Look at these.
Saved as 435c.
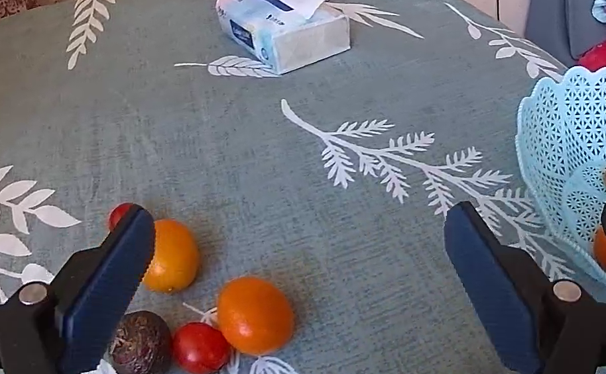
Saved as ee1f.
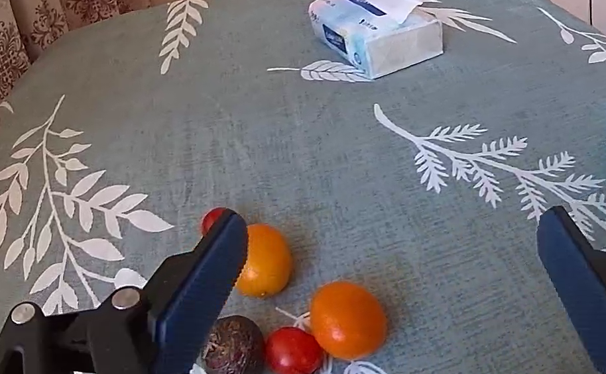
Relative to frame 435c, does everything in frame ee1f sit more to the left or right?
right
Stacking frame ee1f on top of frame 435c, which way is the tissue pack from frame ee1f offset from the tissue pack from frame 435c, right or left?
right
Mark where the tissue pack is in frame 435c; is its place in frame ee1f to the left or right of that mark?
right
